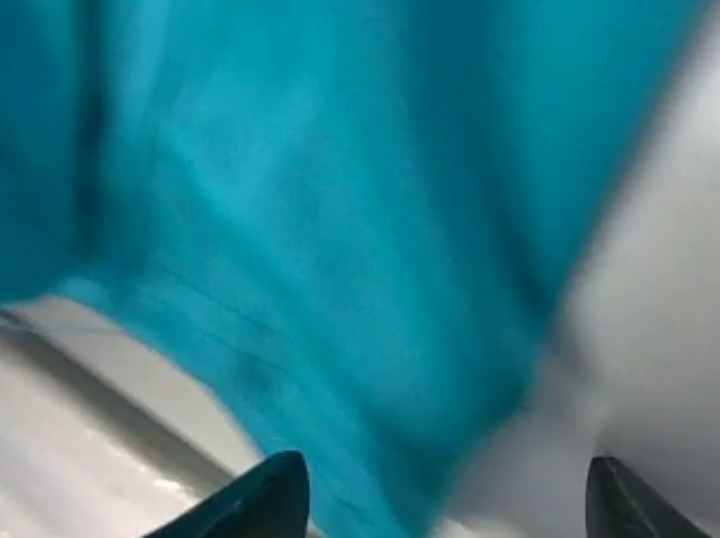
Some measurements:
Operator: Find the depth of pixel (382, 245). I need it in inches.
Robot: Approx. 5.6 in.
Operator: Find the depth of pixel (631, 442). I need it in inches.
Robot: Approx. 5.4 in.
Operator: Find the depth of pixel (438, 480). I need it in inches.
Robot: Approx. 6.4 in.
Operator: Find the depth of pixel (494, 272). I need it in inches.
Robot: Approx. 5.4 in.
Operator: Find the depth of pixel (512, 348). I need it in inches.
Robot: Approx. 5.6 in.
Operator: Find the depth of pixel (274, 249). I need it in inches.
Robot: Approx. 6.2 in.
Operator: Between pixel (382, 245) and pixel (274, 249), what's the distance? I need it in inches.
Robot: Approx. 1.0 in.
